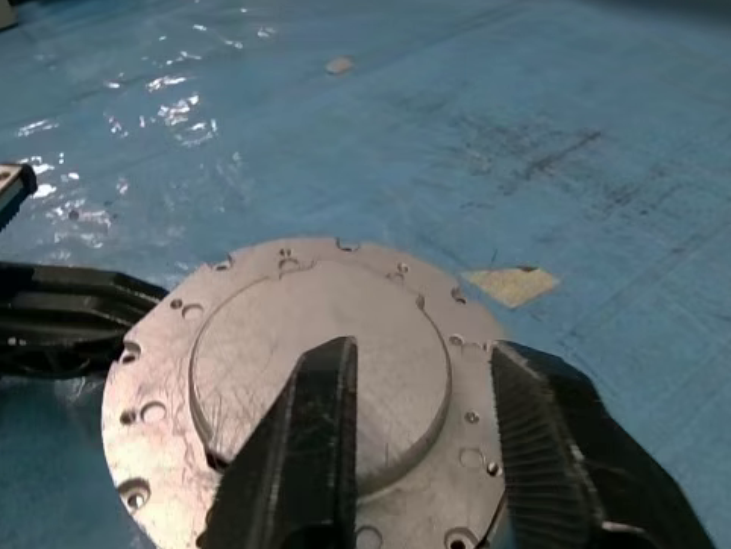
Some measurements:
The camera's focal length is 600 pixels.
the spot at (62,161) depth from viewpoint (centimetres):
35.0
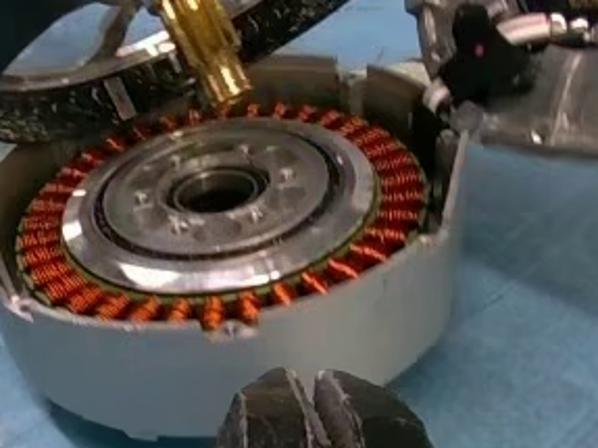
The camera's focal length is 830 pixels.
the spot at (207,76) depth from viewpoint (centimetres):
14.5
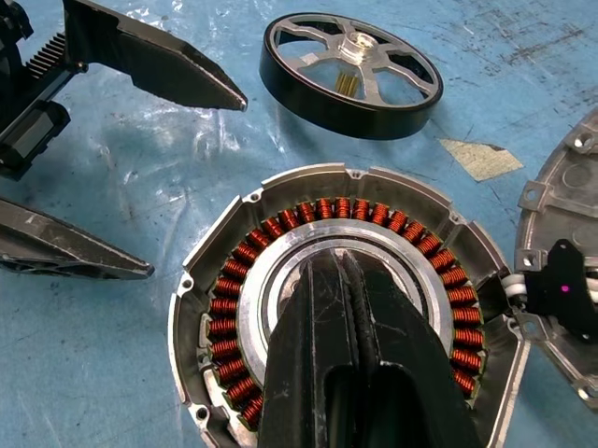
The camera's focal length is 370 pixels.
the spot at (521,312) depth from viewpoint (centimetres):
9.8
